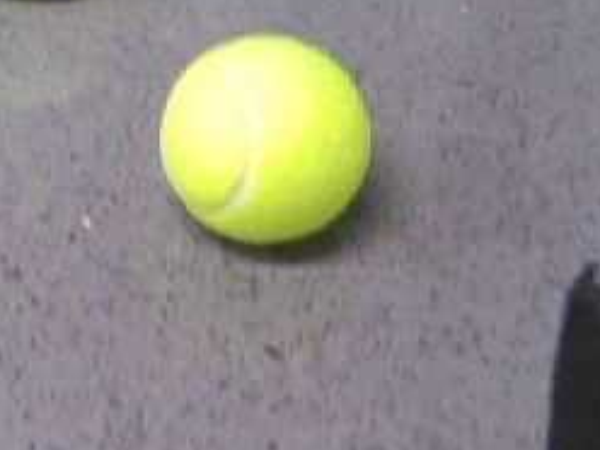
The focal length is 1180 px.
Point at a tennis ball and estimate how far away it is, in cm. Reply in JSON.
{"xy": [262, 136], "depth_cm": 35.6}
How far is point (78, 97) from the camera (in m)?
0.460
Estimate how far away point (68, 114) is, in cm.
45.1
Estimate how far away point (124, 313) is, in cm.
36.6
